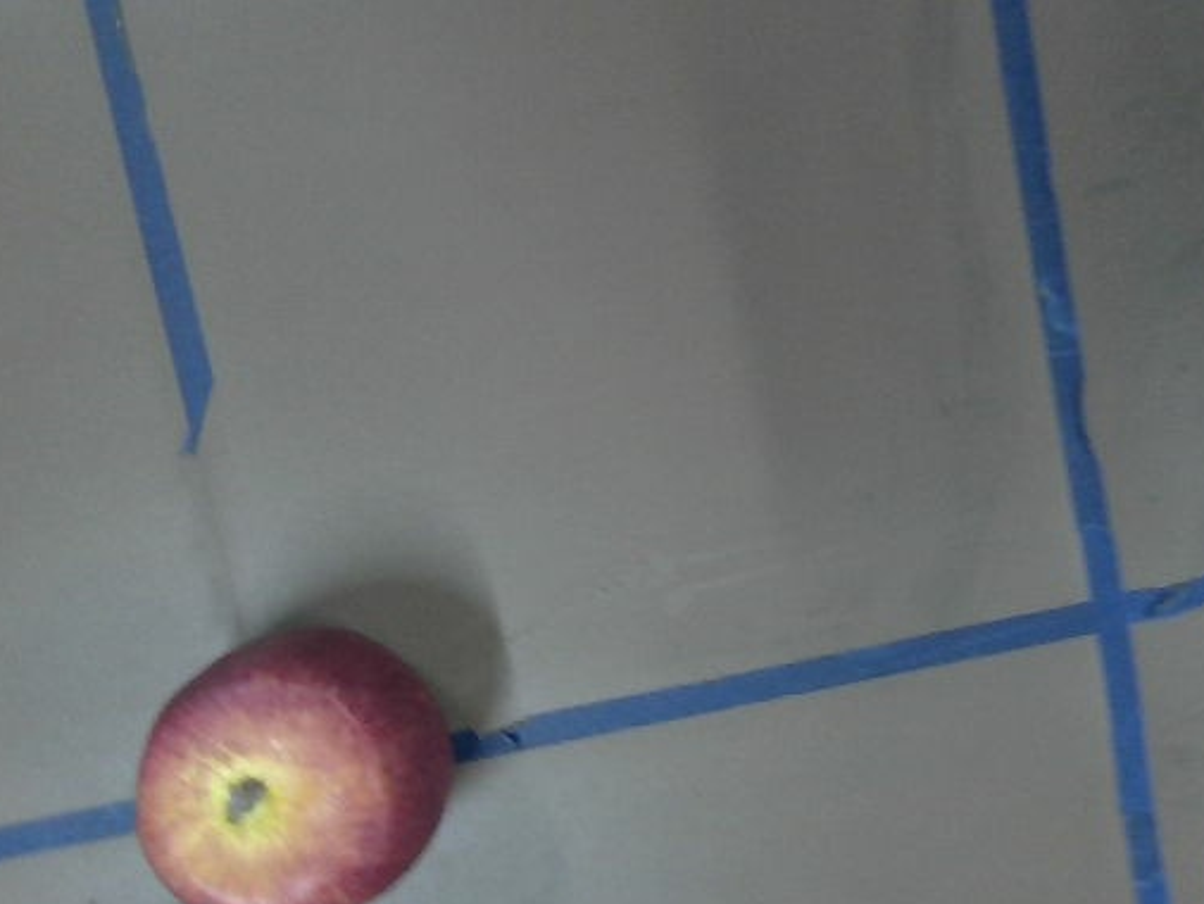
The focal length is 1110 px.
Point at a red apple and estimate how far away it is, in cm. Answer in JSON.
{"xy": [293, 771], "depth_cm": 26.8}
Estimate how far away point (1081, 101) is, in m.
0.301
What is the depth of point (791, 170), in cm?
30.3
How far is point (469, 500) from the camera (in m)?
0.315
